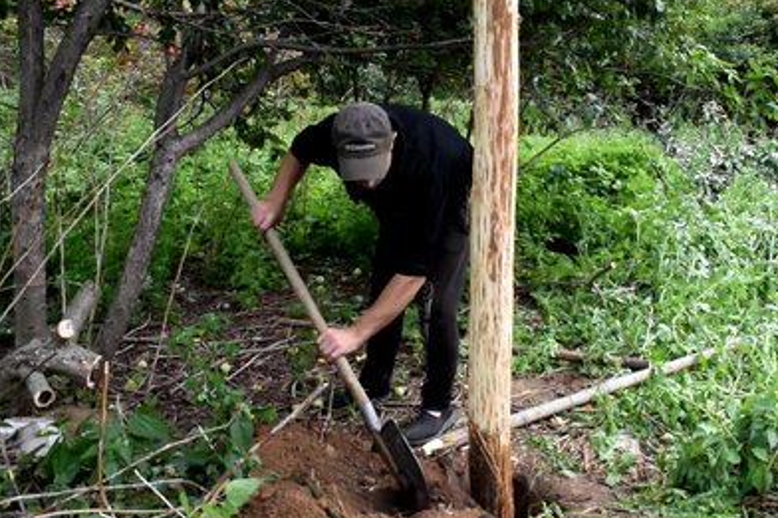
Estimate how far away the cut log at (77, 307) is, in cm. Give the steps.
Opposite edges: (95, 284), (63, 337)
Real size ~ 16.3 cm
Size in pixels = sqrt((95 - 63)**2 + (337 - 284)**2) = 62 px
Focal length ~ 920 px
Distance = focal length * real size / size in pixels = 920 * 16.3 / 62 = 241.9 cm
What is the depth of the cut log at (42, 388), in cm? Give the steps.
Opposite edges: (28, 375), (49, 406)
Real size ~ 9.1 cm
Size in pixels = sqrt((49 - 28)**2 + (406 - 375)**2) = 37 px
Distance = focal length * real size / size in pixels = 920 * 9.1 / 37 = 226.3 cm
